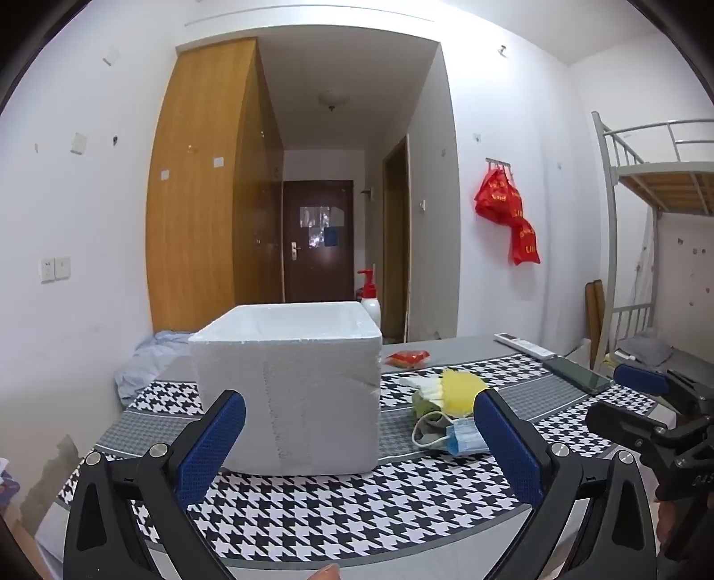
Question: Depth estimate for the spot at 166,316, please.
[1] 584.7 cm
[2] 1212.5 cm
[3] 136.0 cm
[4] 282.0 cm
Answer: 3

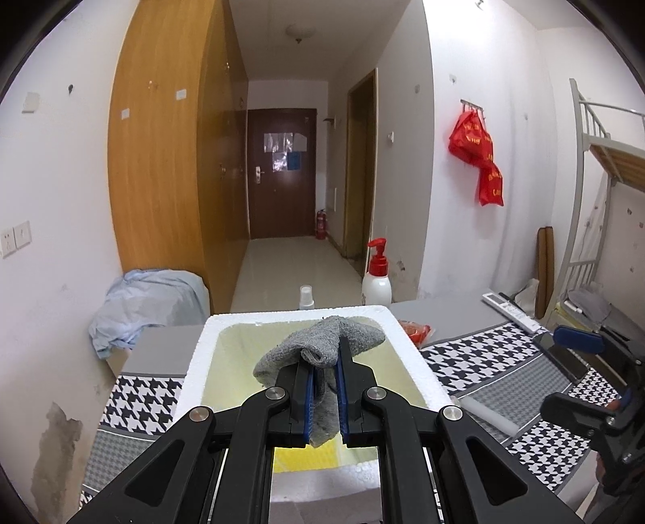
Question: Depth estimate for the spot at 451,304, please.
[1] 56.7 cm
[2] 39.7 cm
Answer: 1

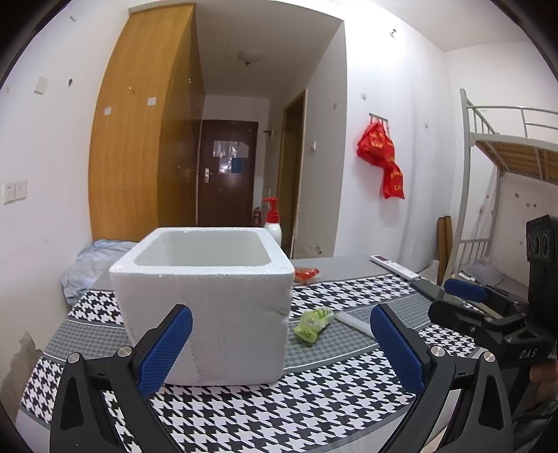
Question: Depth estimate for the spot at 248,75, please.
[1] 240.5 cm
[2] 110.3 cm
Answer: 1

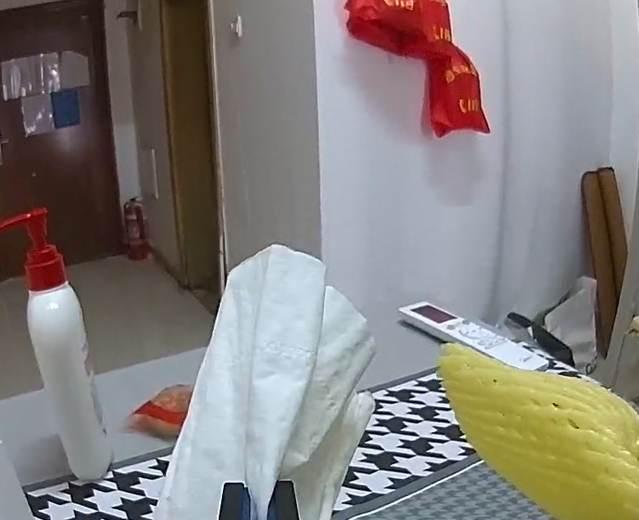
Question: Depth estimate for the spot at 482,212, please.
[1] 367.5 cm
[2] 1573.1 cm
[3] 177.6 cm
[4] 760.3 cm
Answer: 3

